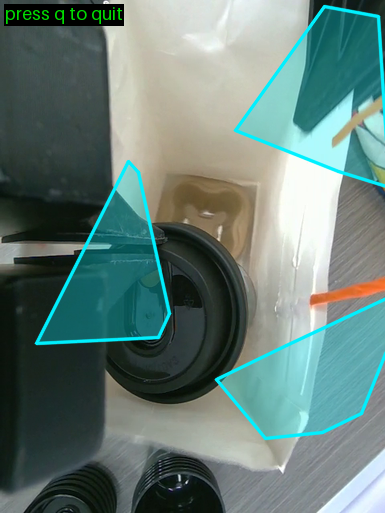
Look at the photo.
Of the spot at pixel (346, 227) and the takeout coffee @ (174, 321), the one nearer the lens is the takeout coffee @ (174, 321).
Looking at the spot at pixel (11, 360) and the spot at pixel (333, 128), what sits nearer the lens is the spot at pixel (11, 360).
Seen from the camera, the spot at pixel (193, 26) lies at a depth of 17.2 cm.
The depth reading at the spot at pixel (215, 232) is 33.5 cm.
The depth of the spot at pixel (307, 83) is 15.7 cm.
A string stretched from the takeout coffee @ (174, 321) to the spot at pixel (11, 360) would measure 11.3 cm.
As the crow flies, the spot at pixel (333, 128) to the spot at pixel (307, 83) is 3.1 cm.
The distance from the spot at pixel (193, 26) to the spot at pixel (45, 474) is 20.7 cm.
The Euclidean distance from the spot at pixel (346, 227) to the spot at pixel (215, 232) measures 24.4 cm.
